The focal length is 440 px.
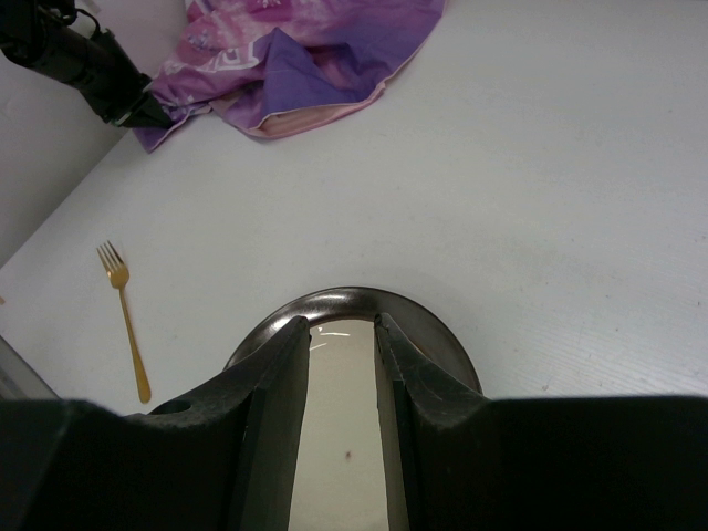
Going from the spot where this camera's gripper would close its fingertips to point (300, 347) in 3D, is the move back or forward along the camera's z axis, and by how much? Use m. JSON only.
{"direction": "back", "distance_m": 0.022}

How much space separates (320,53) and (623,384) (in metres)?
0.495

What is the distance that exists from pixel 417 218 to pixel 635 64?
270mm

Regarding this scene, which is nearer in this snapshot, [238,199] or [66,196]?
[238,199]

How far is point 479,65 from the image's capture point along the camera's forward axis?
0.493 m

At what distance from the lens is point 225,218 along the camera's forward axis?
0.501 m

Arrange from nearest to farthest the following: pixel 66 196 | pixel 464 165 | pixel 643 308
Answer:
pixel 643 308 < pixel 464 165 < pixel 66 196

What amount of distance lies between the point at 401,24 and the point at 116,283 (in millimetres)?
476

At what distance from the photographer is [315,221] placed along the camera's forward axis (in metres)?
0.453

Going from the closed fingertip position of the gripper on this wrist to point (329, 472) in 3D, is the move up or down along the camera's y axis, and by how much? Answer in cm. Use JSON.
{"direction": "down", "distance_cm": 14.0}

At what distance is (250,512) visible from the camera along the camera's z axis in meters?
0.072

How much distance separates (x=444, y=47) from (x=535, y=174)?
23.1 cm

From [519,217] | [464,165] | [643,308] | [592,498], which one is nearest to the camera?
[592,498]

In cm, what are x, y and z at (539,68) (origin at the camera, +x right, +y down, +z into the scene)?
(19.7, -21.6, 46.6)

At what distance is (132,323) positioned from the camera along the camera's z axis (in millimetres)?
470

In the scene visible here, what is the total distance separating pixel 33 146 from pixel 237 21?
1.060ft

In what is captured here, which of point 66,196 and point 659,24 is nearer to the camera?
point 659,24

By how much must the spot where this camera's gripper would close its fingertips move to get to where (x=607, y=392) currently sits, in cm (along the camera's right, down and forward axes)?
(17.6, 6.5, 14.5)

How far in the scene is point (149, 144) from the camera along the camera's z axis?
0.603 m

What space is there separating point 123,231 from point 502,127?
46.2 centimetres

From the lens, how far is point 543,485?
3.0cm

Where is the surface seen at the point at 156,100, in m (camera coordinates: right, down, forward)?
(-0.250, -0.211, 0.543)

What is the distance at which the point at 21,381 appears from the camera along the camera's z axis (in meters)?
0.476

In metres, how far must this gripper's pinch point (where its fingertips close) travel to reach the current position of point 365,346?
0.236

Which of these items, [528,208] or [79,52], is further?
[79,52]

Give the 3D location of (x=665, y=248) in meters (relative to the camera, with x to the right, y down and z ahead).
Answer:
(0.241, -0.016, 0.337)

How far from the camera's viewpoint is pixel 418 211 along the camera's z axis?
42.0 centimetres
